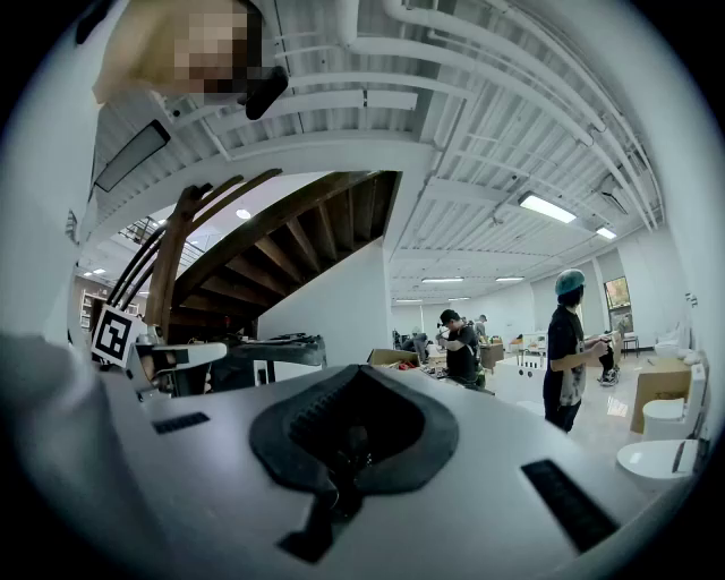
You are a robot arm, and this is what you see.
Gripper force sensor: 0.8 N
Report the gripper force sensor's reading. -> 0.8 N
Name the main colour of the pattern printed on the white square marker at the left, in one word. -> Black
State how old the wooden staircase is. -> Can't tell from the photo.
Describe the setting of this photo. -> It is a large indoor workspace with white walls and exposed pipes along the ceiling.
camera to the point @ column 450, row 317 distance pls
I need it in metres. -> 1.79 meters
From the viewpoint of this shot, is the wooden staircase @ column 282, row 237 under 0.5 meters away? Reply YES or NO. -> NO
